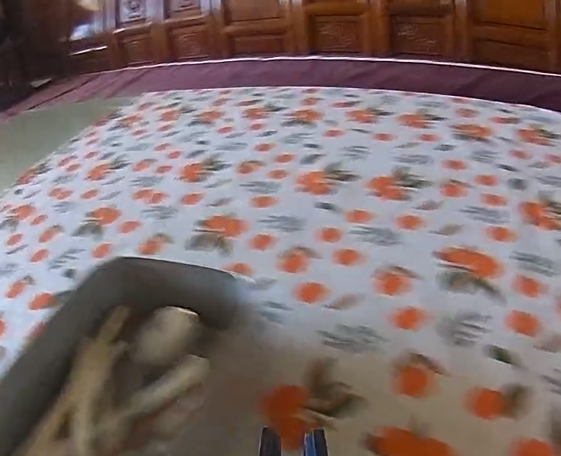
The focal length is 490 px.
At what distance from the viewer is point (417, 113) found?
57.9 centimetres

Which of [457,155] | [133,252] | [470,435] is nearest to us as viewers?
[470,435]

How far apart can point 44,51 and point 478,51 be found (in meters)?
1.621

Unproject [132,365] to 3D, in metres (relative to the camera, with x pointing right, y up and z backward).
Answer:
(-0.096, -0.086, -0.294)

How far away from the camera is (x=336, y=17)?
125.7 cm

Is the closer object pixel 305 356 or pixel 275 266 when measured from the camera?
pixel 305 356

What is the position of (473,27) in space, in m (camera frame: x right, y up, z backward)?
(0.473, 0.529, -1.102)

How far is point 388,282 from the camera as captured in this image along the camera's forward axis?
33.1cm

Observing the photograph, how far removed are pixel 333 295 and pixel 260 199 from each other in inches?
5.93

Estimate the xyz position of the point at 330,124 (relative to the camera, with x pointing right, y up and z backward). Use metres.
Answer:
(0.058, 0.124, -0.571)

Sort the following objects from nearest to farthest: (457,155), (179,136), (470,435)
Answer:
(470,435) < (457,155) < (179,136)

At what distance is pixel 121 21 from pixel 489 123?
144.3 cm

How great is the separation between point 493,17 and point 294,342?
1115 millimetres

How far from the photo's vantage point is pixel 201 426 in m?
0.213

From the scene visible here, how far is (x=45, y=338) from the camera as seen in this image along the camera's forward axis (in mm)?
265

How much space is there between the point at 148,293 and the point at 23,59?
1.954 metres

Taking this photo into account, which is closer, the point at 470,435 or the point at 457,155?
the point at 470,435

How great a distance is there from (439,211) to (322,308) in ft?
0.479

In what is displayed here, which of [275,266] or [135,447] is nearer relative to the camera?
[135,447]

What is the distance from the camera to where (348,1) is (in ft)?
4.015

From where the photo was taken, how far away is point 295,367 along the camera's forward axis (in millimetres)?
279

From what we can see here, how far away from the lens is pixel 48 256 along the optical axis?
1.413ft

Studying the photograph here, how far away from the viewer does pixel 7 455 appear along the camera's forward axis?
0.230 m
